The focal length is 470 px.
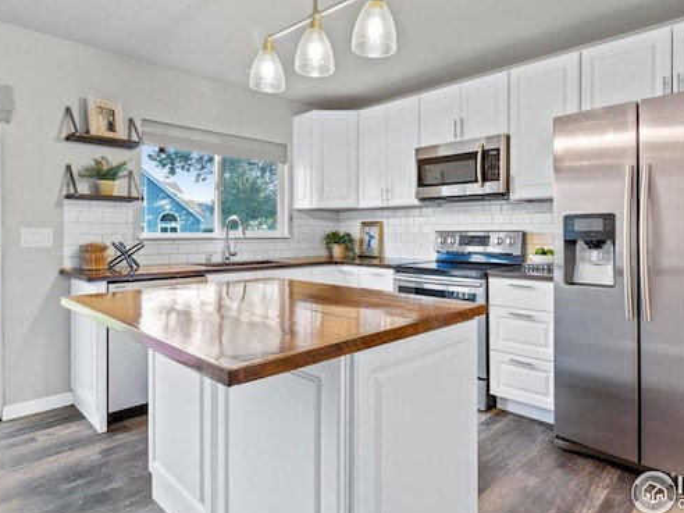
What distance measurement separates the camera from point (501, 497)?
2043 mm

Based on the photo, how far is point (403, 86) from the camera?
402 centimetres

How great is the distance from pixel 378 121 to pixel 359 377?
127 inches

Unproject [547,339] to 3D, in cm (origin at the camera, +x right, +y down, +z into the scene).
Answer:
(121, 49, 273)

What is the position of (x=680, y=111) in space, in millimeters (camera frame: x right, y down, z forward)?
(1485, -635, 1990)

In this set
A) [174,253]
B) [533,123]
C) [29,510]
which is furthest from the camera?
[174,253]

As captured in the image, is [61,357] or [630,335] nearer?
[630,335]

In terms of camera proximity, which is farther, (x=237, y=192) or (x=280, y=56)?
(x=237, y=192)

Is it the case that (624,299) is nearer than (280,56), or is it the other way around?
(624,299)

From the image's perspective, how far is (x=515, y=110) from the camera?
3.14 m

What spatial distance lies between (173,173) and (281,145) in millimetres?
1044

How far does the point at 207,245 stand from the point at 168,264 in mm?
376

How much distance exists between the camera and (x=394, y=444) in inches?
51.8

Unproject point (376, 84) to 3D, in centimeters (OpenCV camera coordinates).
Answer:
(29, -148, 396)

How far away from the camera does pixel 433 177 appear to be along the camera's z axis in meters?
3.61

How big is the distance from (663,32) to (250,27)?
237 centimetres

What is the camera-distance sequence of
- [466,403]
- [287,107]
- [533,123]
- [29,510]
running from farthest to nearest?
[287,107], [533,123], [29,510], [466,403]

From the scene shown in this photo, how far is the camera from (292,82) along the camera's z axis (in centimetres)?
393

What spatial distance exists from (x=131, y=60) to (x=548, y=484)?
372cm

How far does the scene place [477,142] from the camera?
10.9ft

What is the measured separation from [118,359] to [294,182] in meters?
2.21

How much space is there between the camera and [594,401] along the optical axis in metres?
2.33

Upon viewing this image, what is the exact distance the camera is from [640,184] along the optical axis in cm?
210
